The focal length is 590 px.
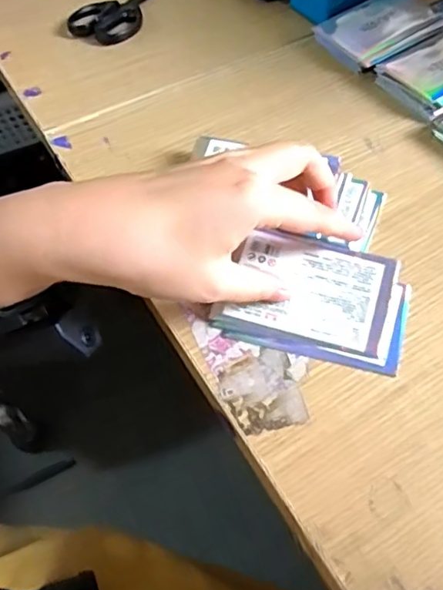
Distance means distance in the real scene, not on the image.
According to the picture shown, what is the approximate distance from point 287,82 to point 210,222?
24.0 cm

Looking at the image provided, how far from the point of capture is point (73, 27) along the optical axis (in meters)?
0.508

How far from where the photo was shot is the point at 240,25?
19.96 inches

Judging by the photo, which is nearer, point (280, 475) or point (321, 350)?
point (280, 475)

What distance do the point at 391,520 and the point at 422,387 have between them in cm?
6.9

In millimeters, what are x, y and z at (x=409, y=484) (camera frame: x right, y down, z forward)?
(87, 88, 269)

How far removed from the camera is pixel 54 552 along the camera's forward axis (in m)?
0.401

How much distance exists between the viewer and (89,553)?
403 millimetres

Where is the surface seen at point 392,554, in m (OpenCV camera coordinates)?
(0.074, 0.112, 0.253)

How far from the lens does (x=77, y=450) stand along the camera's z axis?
1.069 meters

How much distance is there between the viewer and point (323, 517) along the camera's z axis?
0.264m

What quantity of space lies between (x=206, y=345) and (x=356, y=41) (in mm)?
293

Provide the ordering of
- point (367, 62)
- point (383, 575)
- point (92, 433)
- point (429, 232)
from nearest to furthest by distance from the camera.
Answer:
point (383, 575) < point (429, 232) < point (367, 62) < point (92, 433)

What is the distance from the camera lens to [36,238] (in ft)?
0.826

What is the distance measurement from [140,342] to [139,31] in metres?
0.686

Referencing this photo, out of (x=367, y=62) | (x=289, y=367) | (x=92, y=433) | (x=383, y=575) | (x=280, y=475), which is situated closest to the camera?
(x=383, y=575)

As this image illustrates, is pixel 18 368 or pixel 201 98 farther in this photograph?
pixel 18 368

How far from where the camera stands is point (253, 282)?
0.964 ft

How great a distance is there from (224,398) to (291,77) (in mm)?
277

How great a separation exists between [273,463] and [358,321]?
88 millimetres

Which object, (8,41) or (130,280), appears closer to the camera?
(130,280)

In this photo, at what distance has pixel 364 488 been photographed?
27.0 cm

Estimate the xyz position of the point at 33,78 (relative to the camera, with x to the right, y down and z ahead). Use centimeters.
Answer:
(-15.3, -17.8, 48.5)
